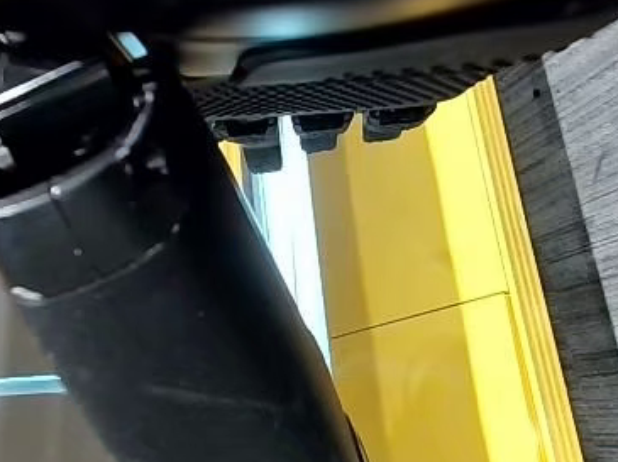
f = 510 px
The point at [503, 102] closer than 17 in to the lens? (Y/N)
N

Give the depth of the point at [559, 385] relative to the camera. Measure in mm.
619 mm

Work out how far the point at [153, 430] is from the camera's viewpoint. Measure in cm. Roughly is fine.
7 cm

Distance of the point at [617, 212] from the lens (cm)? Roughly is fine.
72 cm

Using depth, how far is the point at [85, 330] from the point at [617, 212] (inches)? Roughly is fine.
31 in

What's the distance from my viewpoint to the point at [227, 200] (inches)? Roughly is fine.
3 in

